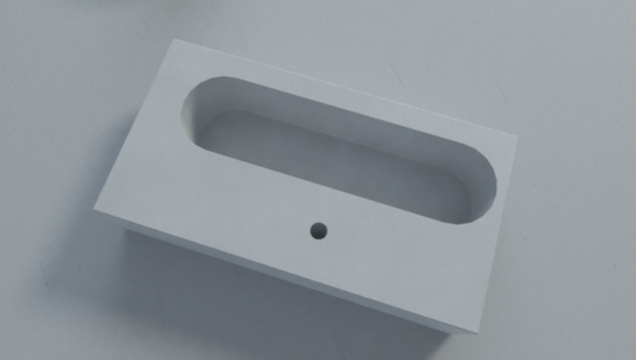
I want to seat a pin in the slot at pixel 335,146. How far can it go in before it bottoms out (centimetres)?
4.2

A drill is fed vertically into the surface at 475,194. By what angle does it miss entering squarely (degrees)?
90

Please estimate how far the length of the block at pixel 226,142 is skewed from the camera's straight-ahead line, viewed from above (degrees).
73

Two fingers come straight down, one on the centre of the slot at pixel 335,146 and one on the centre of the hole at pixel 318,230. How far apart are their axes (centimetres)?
4.6

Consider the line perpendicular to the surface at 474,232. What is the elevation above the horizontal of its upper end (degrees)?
90

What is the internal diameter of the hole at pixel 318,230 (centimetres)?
0.9

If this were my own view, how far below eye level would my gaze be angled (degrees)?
72

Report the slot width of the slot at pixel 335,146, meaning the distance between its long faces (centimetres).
4.5

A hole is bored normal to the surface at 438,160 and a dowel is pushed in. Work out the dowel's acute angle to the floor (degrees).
0

